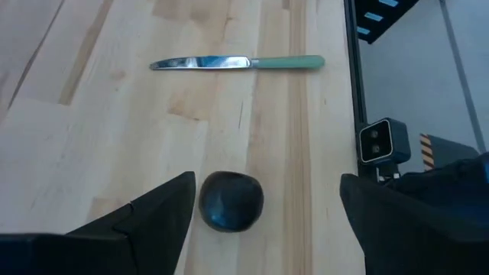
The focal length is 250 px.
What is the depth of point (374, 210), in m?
0.083
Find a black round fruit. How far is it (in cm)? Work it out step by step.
Position in the image: (231, 200)
Edge pixels: (226, 231), (235, 172)
Apparent size = √((235 - 226)² + (231 - 172)²) = 60 px
Real size ≈ 4.8 cm
Distance = focal length × real size / apparent size = 250 × 4.8 / 60 = 20.0 cm
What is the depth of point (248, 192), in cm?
20.3
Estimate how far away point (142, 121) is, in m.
0.246
